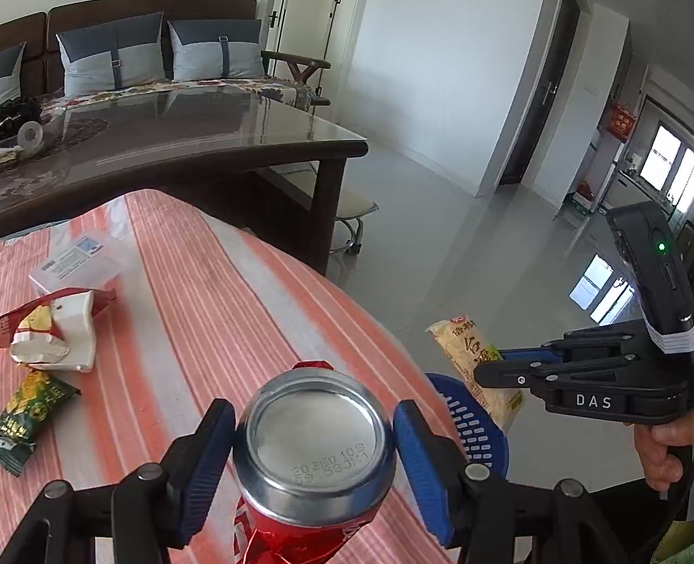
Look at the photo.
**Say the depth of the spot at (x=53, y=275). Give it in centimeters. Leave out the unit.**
20.9

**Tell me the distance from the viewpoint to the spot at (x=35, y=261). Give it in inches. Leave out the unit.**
9.7

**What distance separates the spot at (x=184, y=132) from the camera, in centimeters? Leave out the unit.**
52.9

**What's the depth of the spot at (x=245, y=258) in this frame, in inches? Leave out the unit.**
12.6

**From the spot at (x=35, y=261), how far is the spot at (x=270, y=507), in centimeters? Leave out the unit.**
35.9

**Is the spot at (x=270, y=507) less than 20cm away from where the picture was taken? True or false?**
true

